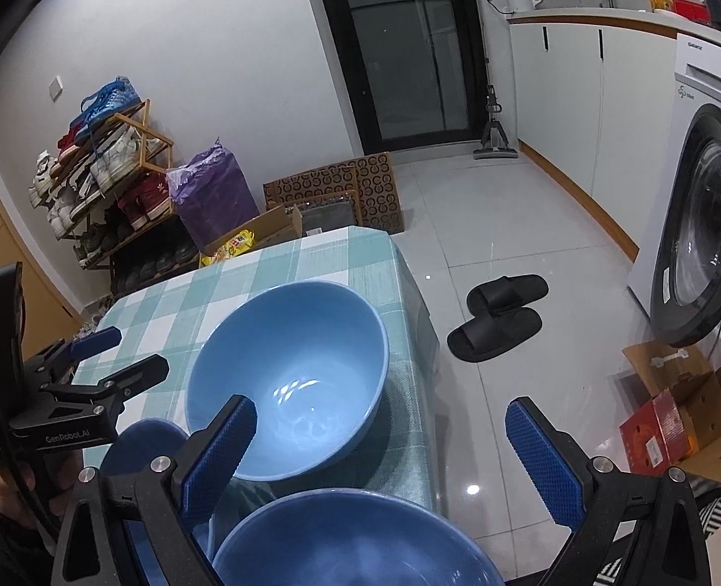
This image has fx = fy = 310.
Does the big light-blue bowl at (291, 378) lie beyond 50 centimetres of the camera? No.
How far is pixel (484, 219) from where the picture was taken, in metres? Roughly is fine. Close to 1.15 metres.
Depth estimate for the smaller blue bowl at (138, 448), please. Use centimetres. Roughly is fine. Somewhere near 20 centimetres.
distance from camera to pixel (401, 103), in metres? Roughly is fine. Roughly 1.48 metres from the viewpoint.
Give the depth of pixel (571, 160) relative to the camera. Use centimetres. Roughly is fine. 103 centimetres, roughly.
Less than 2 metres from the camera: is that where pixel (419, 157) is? Yes.
